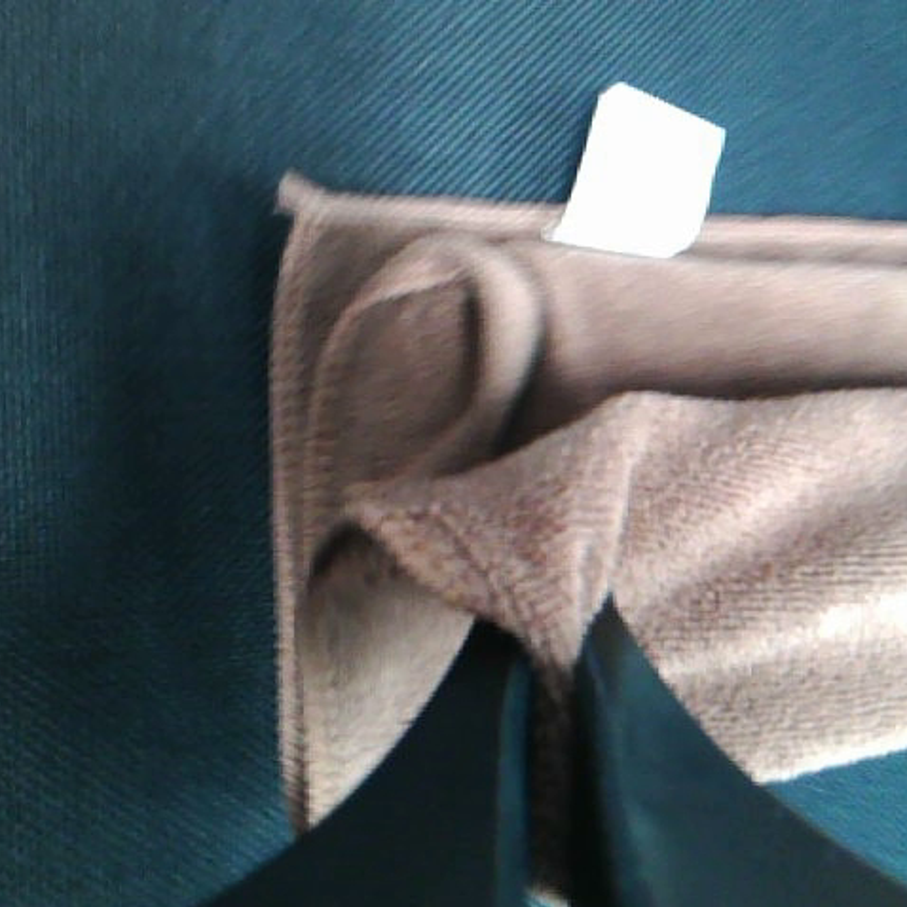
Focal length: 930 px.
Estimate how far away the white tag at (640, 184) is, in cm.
19.0
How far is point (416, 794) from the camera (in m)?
0.074
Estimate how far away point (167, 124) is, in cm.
14.5
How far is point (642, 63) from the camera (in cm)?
18.0
